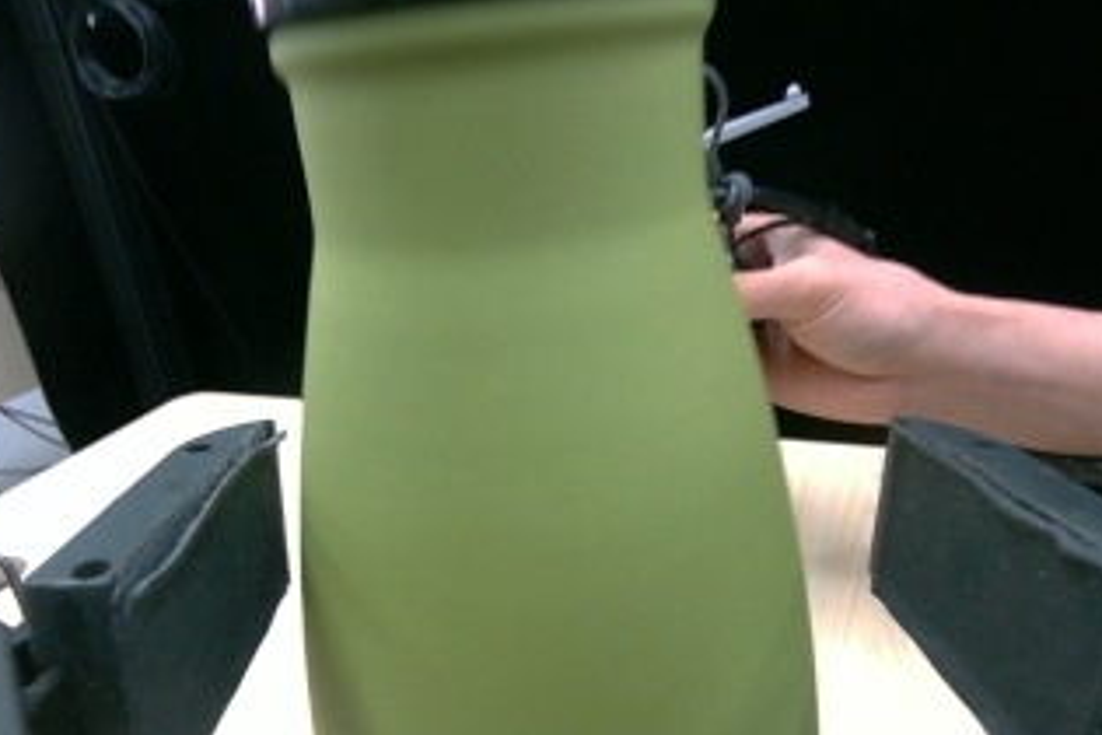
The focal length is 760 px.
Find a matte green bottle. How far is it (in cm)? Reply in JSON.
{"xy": [554, 589], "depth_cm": 7.0}
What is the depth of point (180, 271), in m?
1.492
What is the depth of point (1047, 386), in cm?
28.1
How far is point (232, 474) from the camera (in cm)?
8.4
